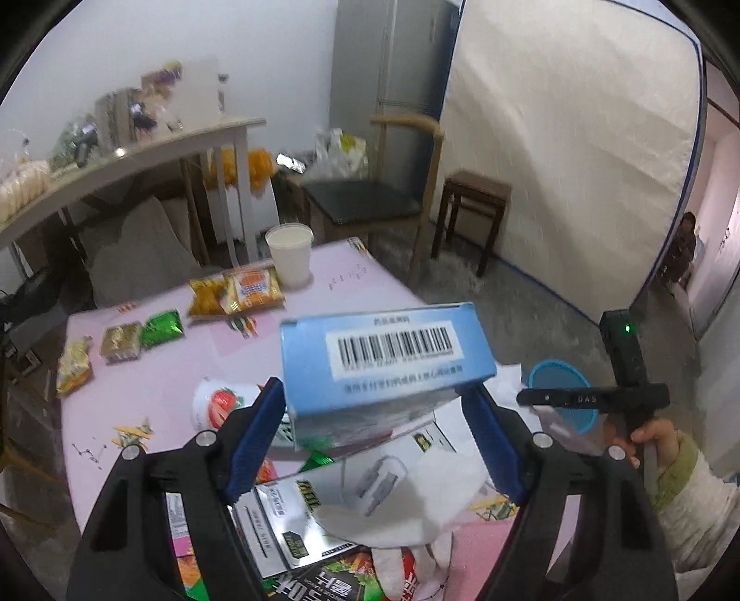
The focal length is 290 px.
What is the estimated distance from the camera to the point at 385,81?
47.54 inches

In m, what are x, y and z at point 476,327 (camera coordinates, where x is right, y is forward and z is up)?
(0.039, 0.099, -0.006)

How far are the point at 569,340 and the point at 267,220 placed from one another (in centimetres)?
169.8

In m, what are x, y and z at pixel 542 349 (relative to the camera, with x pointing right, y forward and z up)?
(0.738, 1.041, -0.164)

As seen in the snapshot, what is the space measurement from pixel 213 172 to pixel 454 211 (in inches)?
53.87

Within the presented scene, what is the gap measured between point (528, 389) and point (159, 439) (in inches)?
17.10

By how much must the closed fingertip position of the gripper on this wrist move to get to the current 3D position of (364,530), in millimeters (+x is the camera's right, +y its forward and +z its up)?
(-3, 31, -125)

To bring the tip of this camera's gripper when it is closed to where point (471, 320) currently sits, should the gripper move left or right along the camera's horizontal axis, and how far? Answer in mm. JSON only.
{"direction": "right", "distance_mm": 37}

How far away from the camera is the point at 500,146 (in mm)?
1235

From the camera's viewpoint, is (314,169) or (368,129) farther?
(368,129)

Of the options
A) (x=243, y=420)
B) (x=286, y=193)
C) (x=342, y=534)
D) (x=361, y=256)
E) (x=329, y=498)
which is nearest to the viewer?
(x=243, y=420)

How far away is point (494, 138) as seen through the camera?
4.069ft

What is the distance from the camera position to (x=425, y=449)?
0.236m

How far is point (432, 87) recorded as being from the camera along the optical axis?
1.350m

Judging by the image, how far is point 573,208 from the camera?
107.4cm

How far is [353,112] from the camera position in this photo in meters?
1.509

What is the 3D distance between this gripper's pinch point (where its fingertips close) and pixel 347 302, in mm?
313

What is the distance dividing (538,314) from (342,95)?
1.807 m

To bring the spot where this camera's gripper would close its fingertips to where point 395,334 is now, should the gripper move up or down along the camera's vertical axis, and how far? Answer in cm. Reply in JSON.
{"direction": "up", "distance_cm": 2.7}

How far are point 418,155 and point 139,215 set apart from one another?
1.649 m

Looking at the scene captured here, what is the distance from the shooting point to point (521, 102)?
1.021 meters

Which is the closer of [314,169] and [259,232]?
[314,169]

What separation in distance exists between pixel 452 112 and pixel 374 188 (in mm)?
916

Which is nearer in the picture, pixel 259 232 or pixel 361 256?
pixel 361 256

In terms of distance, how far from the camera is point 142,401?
0.262 m

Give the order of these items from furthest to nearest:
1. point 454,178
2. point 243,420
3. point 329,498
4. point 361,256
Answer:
point 454,178 > point 361,256 > point 329,498 > point 243,420

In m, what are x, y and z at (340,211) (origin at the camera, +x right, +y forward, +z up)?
(-0.089, 0.845, 0.312)
